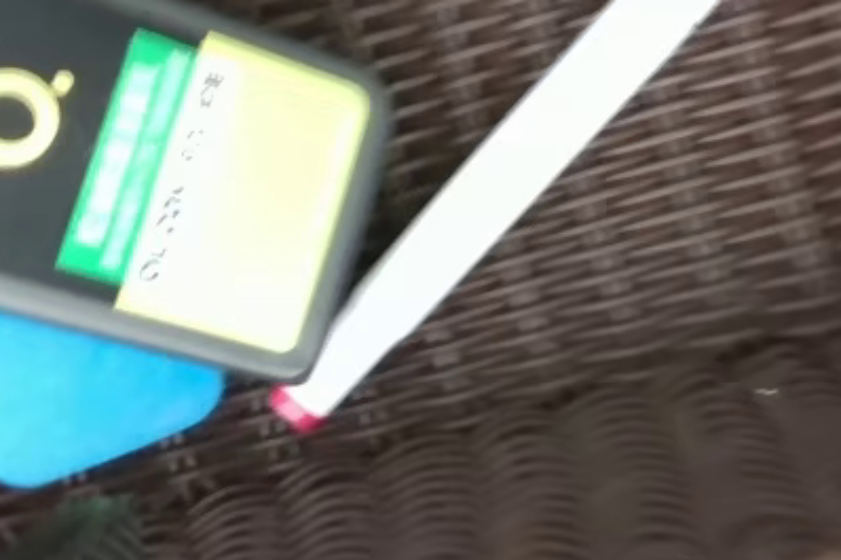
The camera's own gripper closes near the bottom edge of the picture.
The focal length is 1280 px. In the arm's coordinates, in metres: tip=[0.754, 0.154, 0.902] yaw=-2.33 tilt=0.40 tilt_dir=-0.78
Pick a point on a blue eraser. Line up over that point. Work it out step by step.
Blue eraser: at (55, 402)
Where the gripper would land: (525, 365)
Error right in the picture ~ -0.090 m
Error up in the picture ~ -0.004 m
Picture right, in the arm's axes = (cos(yaw), sin(yaw)) = (cos(-2.33), sin(-2.33)) = (-0.688, -0.725)
Picture up, in the arm's axes = (-sin(yaw), cos(yaw)) = (0.725, -0.688)
Move = error right * picture right + error up * picture up = -0.090 * (-0.688, -0.725) + (-0.004) * (0.725, -0.688) = (0.059, 0.068) m
New position = tip + move = (0.754, 0.154) + (0.059, 0.068) = (0.813, 0.222) m
Length of the move = sqrt(0.059**2 + 0.068**2) = 0.090 m
Lined up before moving (within 0.02 m)? 0.090 >= 0.02, so no
